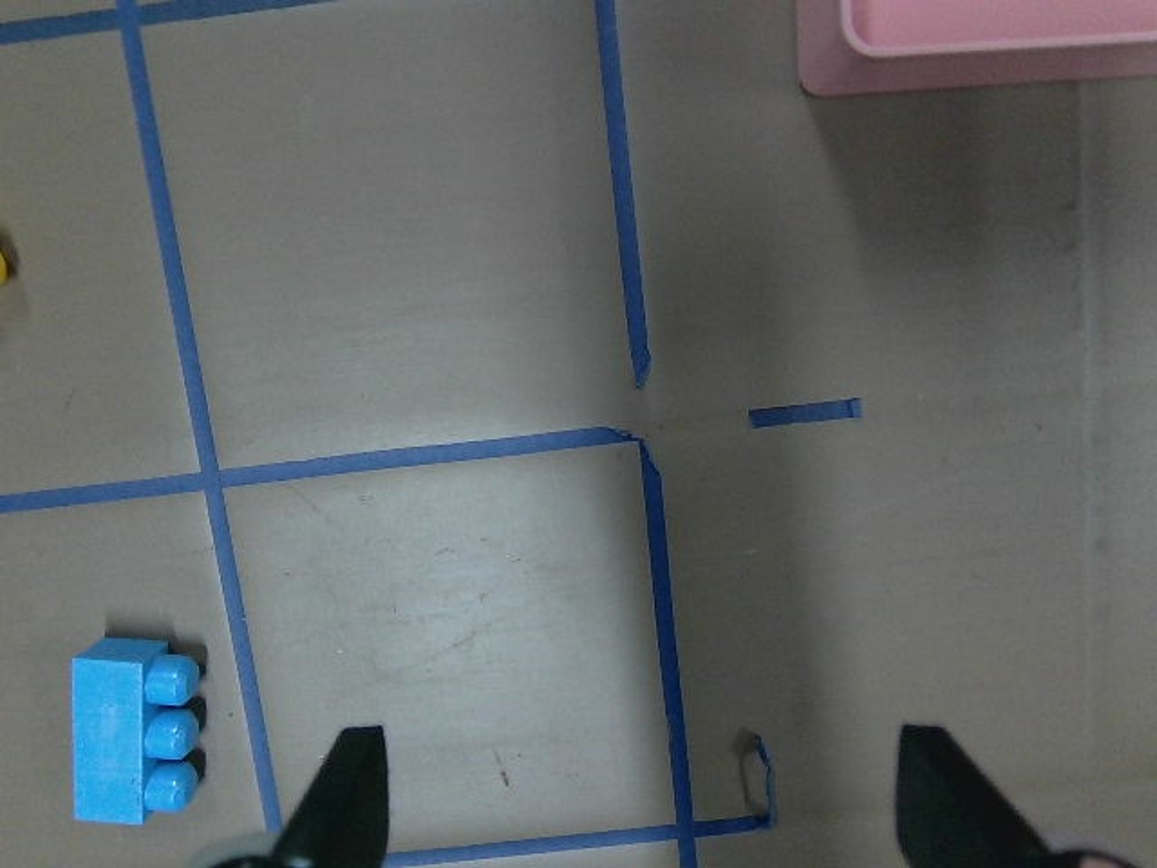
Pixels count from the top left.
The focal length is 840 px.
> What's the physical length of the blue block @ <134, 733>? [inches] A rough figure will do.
It comes to about 4 in.
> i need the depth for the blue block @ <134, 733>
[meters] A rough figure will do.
The depth is 0.45 m.
